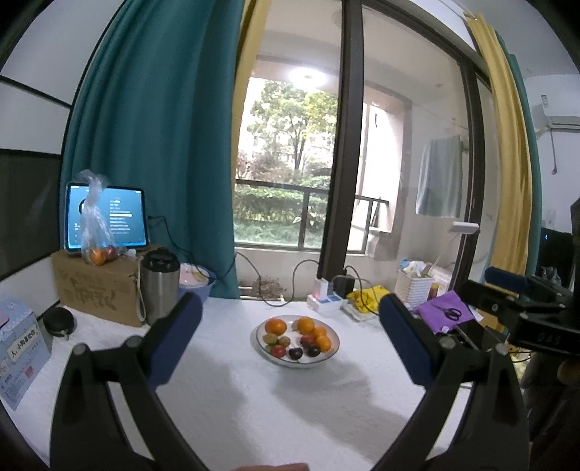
what depth is the point at (366, 394) at
Options: 63cm | 30cm | 133cm | 281cm
30cm
What distance is the point at (302, 197) from the camera at?
Options: 52cm | 76cm
76cm
depth from camera for the point at (293, 244)
Options: 21cm | 152cm | 79cm | 41cm
79cm
Which of the point at (410, 319) and the point at (104, 192) is at the greater distance from the camera?
Options: the point at (104, 192) | the point at (410, 319)
the point at (104, 192)
Check whether the distance from the camera to the point at (456, 182) is below 180cm.
Options: Yes | No
Yes
